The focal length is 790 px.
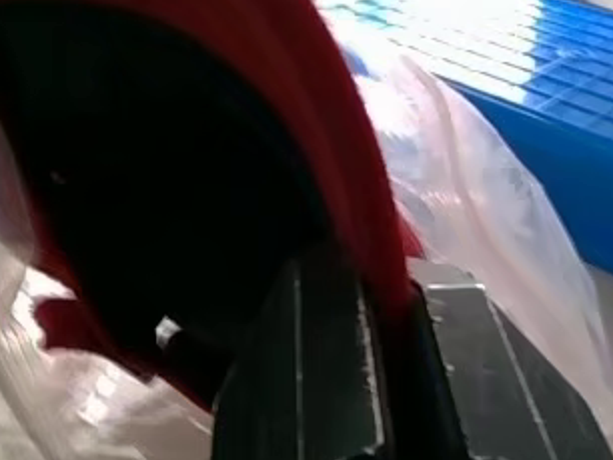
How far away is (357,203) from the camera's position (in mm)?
86

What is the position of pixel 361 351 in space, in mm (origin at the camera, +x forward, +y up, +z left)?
(75, -12, -5)

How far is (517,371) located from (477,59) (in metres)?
0.414

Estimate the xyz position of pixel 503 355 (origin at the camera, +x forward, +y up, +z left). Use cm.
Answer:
(7.5, -1.2, -1.9)

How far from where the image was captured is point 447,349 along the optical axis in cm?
7.5

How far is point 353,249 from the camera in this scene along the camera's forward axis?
0.087 meters

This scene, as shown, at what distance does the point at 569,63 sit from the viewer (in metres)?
0.463

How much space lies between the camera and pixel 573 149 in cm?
38.0

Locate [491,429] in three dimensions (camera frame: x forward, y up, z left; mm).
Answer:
(68, -17, -16)

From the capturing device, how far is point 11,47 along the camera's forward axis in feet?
0.516

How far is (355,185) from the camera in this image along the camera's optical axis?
8.6 cm

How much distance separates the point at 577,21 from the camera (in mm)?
534

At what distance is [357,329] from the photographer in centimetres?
7.8
